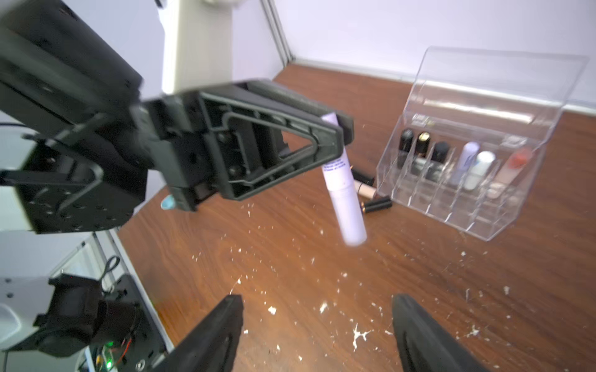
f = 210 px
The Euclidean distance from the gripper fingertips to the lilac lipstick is 6.7 cm.
